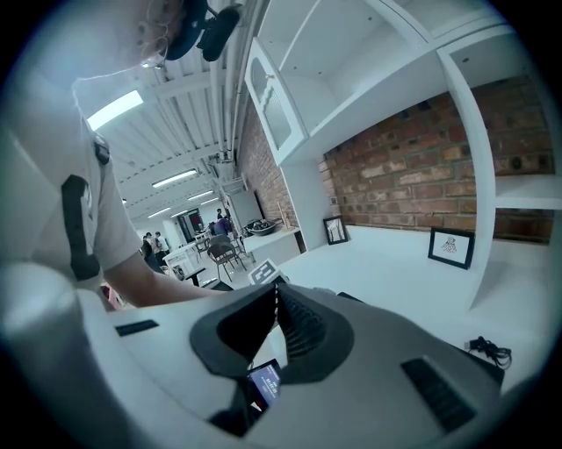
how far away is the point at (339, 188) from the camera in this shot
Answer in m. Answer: Approximately 0.75 meters.
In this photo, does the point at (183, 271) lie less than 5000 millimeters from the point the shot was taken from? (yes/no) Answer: Yes.
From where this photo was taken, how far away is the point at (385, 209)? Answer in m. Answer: Approximately 0.52 meters.
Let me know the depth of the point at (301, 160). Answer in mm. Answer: Approximately 681 millimeters.
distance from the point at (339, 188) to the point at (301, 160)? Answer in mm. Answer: Approximately 287 millimeters.
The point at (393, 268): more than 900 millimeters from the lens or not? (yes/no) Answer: No.
